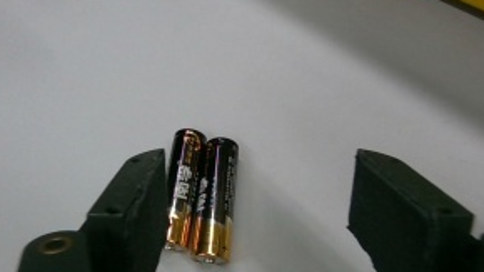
(1) wondering how long the battery at (209,247) is
In millimetres, please.
Solution: 48 mm
(2) The battery at (209,247) width? In millimetres, please.
Solution: 13 mm
(3) The battery at (209,247) — depth? In millimetres, please.
Solution: 127 mm
